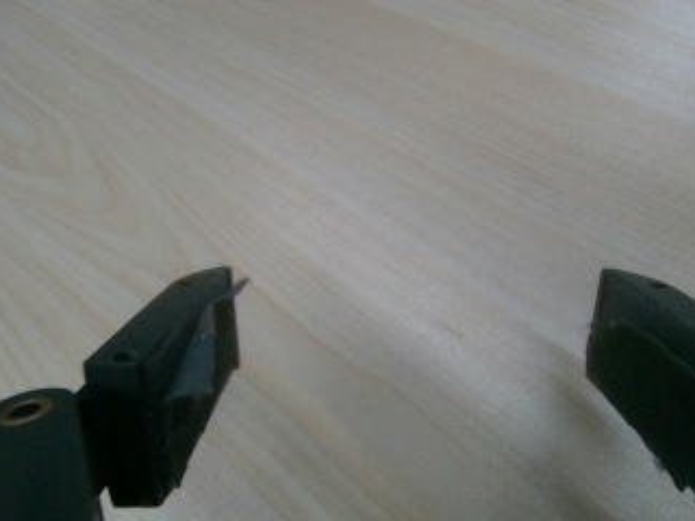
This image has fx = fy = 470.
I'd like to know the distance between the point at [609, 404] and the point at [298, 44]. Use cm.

I get 16.6 centimetres.

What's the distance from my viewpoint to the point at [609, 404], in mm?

Maybe 111 millimetres.

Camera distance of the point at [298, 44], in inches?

The camera is 7.4 inches from the point at [298, 44].

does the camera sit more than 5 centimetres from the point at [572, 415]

Yes

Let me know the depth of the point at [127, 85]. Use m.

About 0.197 metres.

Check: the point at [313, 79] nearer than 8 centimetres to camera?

No

